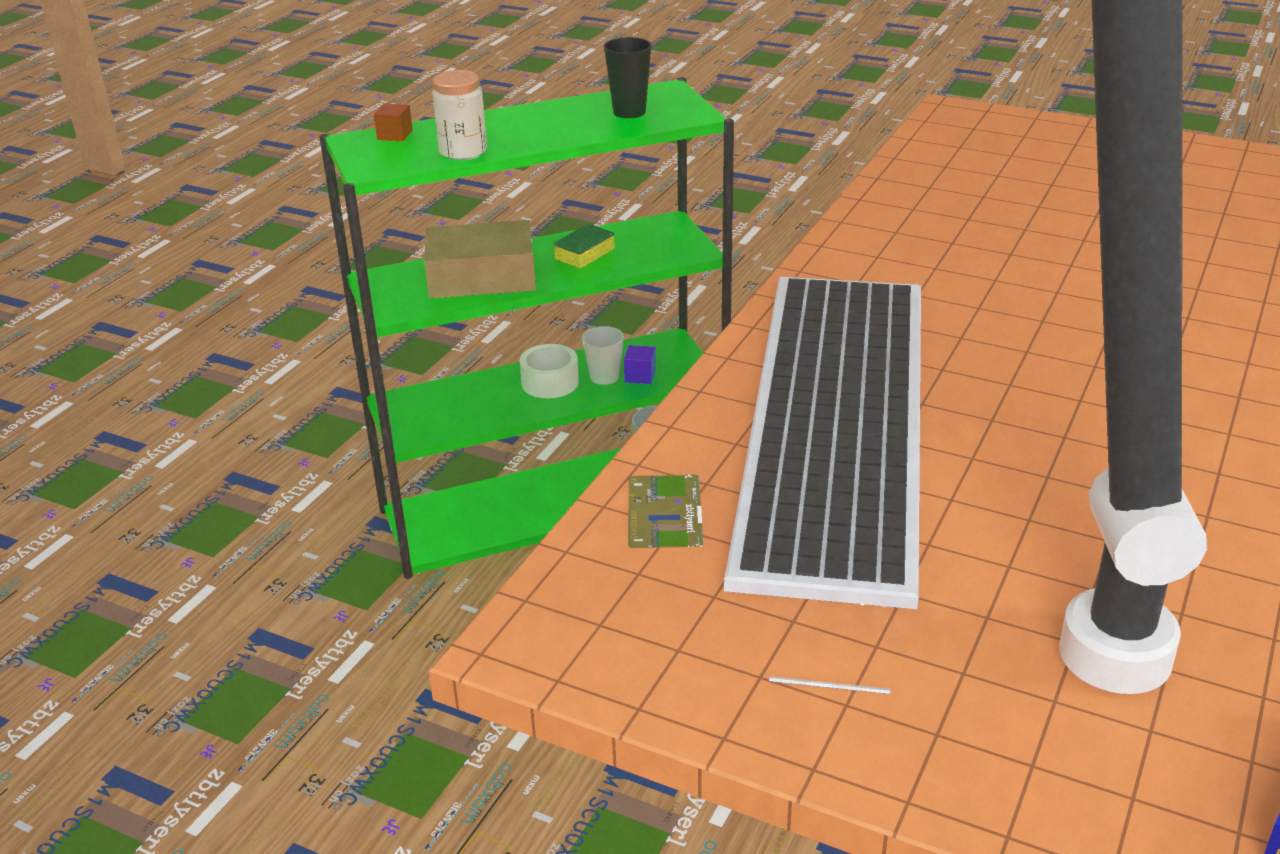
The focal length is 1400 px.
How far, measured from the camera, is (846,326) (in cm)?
122.5

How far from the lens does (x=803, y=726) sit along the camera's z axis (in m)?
0.86

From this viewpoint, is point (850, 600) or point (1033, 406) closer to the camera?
point (850, 600)

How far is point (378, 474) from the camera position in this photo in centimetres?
247.6

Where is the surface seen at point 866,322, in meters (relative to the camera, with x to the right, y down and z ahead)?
(0.199, -0.092, 1.230)

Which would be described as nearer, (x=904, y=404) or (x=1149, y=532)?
(x=1149, y=532)

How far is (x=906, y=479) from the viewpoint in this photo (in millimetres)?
1035

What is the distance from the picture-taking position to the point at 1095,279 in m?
1.31

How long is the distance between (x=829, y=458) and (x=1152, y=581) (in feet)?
0.95

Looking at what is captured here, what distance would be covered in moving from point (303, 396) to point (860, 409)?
1.94 metres

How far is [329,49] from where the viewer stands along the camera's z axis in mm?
4573

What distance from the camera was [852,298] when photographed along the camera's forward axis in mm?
1260

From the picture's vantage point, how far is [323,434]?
2739 mm

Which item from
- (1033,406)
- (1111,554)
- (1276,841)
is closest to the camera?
(1276,841)

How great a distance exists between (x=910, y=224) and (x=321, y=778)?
1.18m

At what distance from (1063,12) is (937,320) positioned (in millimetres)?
3859

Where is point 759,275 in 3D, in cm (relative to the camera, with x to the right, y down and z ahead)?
(27.5, -34.9, 323.3)
